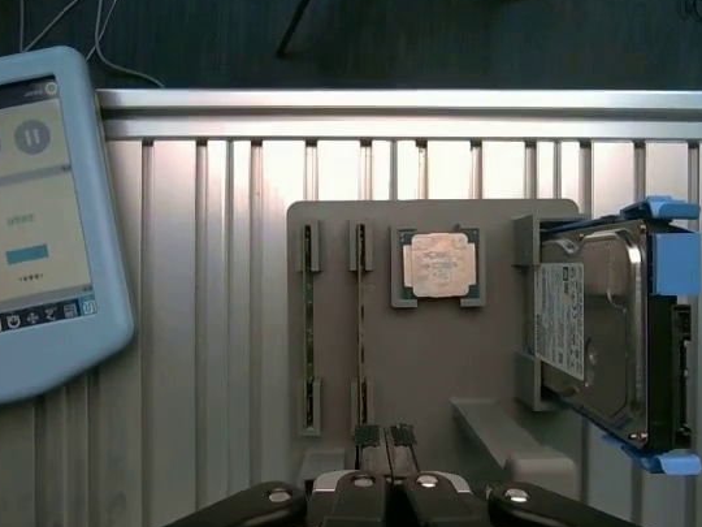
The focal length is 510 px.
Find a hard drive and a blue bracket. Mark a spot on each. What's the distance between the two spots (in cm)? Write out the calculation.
Hard drive: at (612, 359), depth ≈ 23.7 cm
Blue bracket: at (676, 462), depth ≈ 20.7 cm
Gap across the image ≈ 3.8 cm
Depth gap = 23.7 - 20.7 = 3.0 cm
Total distance = √(gap across the image² + depth gap²) = √(3.8² + 3.0²) = 4.8 cm
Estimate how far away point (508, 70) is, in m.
1.182
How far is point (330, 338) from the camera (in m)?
0.364
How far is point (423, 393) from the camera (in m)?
0.363
